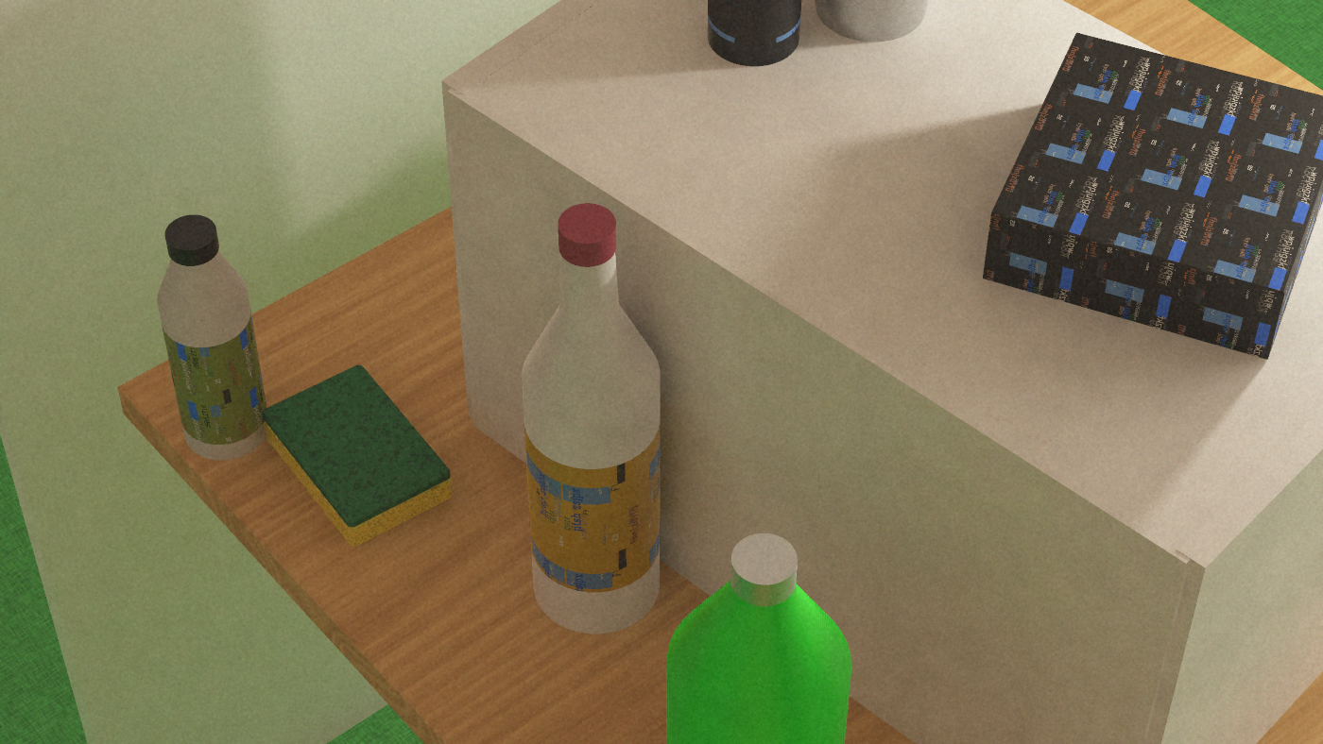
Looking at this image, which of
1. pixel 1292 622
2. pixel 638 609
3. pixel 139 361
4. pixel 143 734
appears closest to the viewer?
pixel 1292 622

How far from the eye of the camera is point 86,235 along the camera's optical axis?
6.082ft

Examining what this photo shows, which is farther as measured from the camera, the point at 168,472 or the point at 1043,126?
the point at 168,472

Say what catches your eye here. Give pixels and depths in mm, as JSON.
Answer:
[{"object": "box", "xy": [1163, 194], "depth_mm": 1309}, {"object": "bottle", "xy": [592, 443], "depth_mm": 1404}]

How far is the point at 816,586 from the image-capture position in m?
1.456

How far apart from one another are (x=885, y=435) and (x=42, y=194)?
74.3 centimetres

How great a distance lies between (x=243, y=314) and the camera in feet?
5.082

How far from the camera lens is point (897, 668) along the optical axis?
4.742 feet

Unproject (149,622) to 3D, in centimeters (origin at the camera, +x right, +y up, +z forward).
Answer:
(-42.9, -21.0, 216.9)

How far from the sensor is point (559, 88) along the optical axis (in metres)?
1.437

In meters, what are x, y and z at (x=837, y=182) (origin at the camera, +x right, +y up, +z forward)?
(0.094, 0.101, 1.385)

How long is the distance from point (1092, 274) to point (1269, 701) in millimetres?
303

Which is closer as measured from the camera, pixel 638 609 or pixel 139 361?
pixel 638 609

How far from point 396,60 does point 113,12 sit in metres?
0.272

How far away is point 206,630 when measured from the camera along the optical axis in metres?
2.227

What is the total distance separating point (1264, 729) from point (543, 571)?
0.423 metres

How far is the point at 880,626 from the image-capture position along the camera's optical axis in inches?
56.40

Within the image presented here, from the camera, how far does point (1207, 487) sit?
1241mm
